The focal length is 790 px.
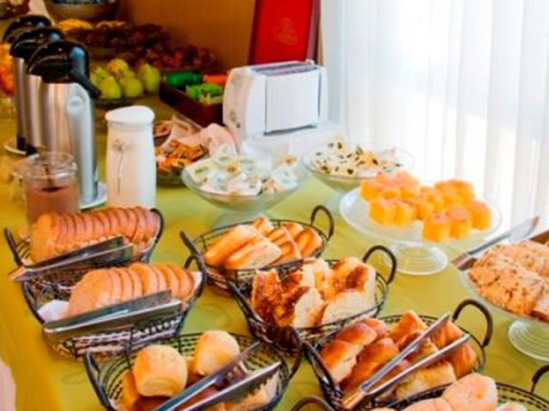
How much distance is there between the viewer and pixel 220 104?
1.93 metres

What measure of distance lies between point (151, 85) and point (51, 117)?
2.65 ft

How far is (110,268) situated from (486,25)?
0.90 metres

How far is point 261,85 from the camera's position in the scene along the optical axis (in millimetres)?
1721

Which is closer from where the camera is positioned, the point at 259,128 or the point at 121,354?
the point at 121,354

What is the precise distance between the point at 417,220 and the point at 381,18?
76 centimetres

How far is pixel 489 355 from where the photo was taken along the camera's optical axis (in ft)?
3.44

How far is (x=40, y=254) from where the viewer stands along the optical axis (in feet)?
4.00

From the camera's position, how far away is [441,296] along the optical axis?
1.21m

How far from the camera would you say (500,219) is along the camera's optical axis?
125 centimetres

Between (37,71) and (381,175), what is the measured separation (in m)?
0.65

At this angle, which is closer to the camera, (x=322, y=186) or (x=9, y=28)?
(x=322, y=186)

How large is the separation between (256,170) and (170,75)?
2.59 feet

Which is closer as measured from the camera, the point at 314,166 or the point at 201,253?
the point at 201,253

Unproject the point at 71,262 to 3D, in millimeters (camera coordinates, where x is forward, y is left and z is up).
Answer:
(1169, 298, -84)

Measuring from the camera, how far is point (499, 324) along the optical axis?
3.69 feet

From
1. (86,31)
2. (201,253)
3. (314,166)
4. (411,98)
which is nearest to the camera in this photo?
(201,253)

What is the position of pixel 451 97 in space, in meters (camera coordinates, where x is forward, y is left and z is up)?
(1.70, -0.38, 0.23)

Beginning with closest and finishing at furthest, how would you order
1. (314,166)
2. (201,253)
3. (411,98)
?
(201,253), (314,166), (411,98)

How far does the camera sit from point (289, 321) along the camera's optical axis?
1.01m

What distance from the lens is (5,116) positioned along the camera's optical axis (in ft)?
7.07

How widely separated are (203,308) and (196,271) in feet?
0.35

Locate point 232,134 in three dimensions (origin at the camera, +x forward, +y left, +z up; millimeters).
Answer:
(1784, 93, 159)
